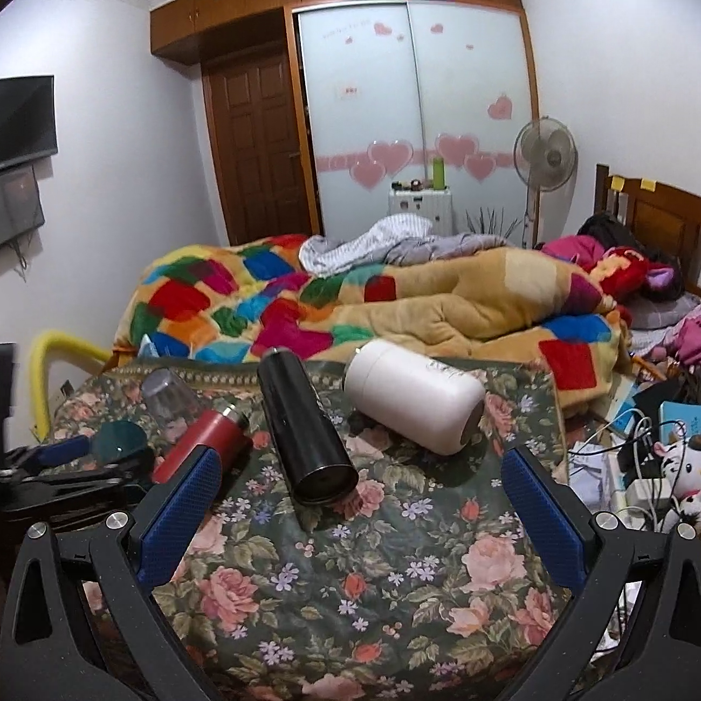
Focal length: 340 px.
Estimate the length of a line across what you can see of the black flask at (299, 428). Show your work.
Physical size ≈ 6.1 cm
Opposite edges: (272, 442), (328, 415)
Size in the image = √((328 − 272)² + (442 − 415)²) = 62 px
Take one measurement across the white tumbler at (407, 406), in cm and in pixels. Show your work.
Physical size ≈ 8.0 cm
Opposite edges: (397, 433), (427, 357)
Size in the image = √((427 − 397)² + (433 − 357)²) = 82 px
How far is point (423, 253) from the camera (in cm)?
80.2
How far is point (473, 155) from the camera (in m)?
1.740
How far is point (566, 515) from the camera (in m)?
0.072
